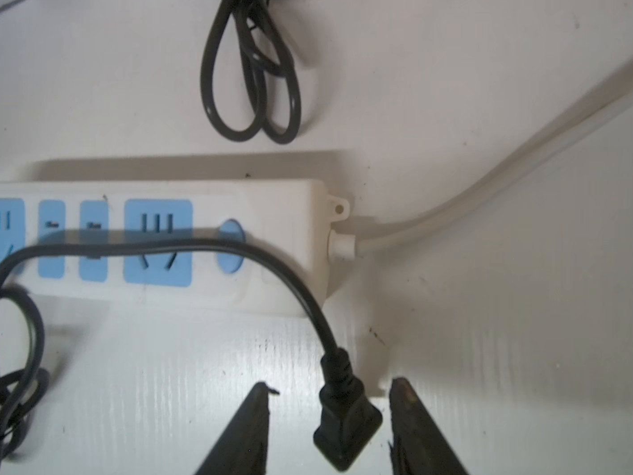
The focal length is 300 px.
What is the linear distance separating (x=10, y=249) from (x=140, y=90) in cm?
9.6

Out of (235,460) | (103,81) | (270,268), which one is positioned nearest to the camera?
(235,460)

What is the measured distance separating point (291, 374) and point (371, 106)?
12.6 centimetres

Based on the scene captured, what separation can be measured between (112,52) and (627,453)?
0.30 metres

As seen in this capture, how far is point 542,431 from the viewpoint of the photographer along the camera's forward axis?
0.13 m

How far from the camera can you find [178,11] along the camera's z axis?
0.511 feet

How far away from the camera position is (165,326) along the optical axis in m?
0.16

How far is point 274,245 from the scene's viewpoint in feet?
0.39

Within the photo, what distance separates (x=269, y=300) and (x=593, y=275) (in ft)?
0.44

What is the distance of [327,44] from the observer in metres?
0.14

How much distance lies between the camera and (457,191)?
0.13m

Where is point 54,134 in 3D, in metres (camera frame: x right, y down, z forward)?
(-0.150, -0.055, 0.173)

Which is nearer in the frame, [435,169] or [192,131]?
[435,169]

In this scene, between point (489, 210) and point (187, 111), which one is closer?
point (489, 210)

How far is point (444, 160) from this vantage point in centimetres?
13.1

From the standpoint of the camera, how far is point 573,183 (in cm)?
12.3

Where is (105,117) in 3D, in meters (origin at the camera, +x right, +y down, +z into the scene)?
(-0.116, -0.062, 0.166)

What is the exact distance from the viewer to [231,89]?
149 mm

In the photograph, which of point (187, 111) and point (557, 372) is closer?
point (557, 372)

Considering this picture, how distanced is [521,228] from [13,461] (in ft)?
0.98

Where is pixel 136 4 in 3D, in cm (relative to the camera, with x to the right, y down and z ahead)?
(-9.8, -11.8, 16.2)

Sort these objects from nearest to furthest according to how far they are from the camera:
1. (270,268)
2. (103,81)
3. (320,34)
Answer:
(270,268)
(320,34)
(103,81)

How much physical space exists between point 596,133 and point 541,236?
45mm
